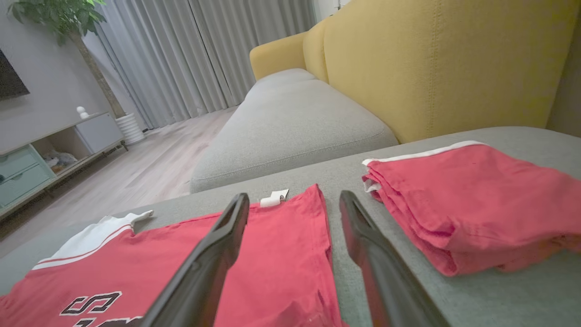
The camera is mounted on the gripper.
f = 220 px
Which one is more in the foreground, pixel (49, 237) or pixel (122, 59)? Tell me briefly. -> Pixel (49, 237), it seems.
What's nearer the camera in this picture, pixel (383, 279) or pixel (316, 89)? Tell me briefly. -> Pixel (383, 279) is in front.
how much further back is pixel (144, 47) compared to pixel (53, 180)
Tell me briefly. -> Looks like 1316 mm.
